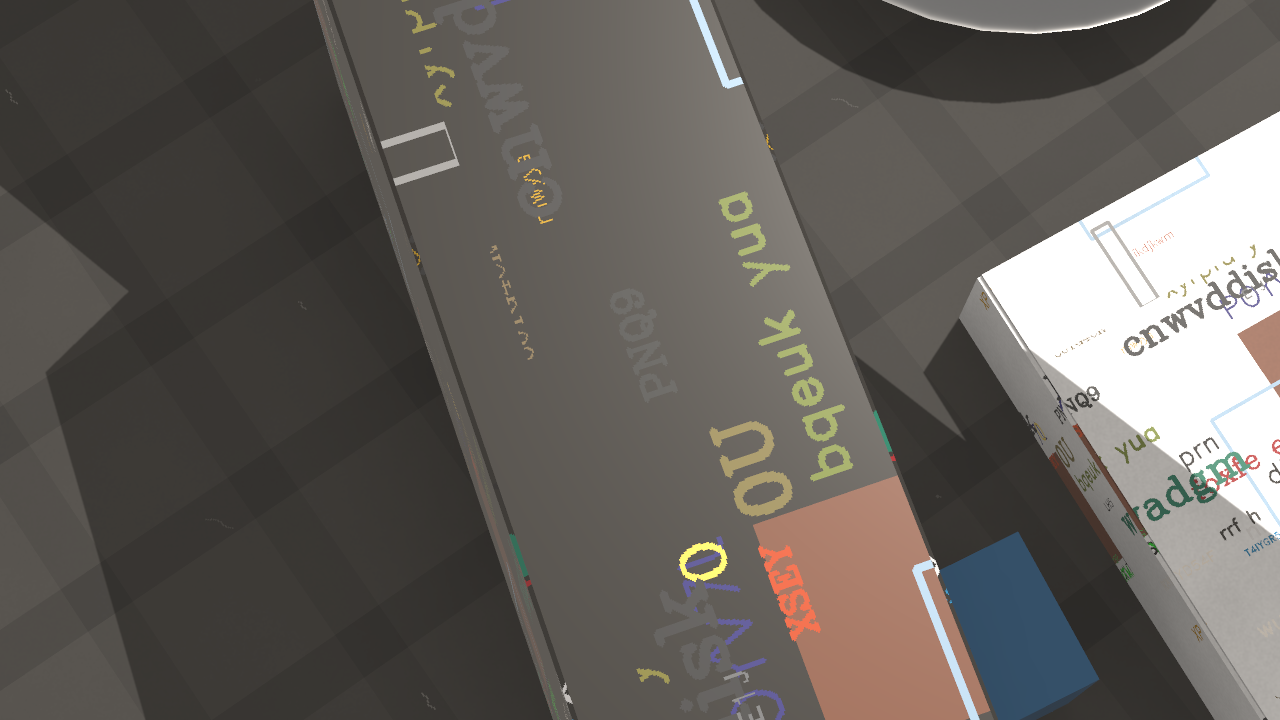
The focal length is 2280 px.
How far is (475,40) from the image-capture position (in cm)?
38.7

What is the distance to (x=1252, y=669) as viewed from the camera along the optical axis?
0.482 meters

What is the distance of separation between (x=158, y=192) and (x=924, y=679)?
0.261 meters

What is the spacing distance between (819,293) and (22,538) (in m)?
0.228

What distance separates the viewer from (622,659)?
1.169ft

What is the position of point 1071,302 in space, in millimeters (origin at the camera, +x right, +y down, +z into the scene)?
(96, -13, 506)

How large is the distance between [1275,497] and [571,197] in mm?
196

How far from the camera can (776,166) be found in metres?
0.381

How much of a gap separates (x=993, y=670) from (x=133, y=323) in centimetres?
21.3

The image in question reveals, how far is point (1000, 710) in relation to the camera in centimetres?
47.4

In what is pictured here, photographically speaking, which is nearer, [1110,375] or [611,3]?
[611,3]

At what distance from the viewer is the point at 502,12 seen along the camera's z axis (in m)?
0.388

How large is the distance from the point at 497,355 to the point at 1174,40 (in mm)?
253

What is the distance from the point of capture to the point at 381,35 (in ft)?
1.269

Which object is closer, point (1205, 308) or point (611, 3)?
point (611, 3)

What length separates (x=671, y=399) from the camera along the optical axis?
36.9cm

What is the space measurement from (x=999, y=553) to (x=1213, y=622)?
1.89 inches

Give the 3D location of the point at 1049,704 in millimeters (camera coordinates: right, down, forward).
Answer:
(85, 72, 474)

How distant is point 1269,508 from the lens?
1.615ft

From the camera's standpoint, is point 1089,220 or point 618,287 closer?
point 618,287

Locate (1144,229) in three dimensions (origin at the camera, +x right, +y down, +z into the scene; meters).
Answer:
(0.113, -0.029, 0.511)
